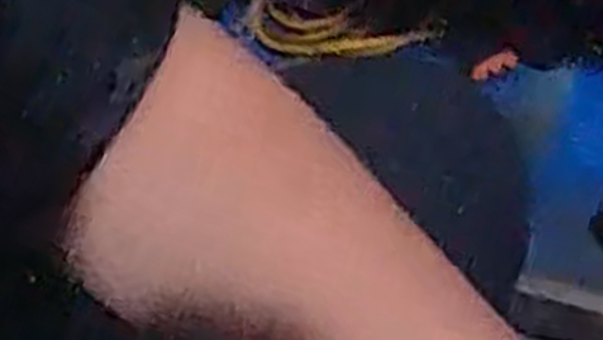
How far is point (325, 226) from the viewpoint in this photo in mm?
363

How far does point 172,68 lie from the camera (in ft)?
1.259

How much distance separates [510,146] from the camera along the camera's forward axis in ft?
2.688

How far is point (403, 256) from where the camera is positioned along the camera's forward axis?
0.353 meters

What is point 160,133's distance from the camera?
387 millimetres

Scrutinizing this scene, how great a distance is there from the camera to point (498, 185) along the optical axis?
2.741ft

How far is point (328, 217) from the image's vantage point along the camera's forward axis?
0.363 metres

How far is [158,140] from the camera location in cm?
38.7

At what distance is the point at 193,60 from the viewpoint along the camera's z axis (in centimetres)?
38.0
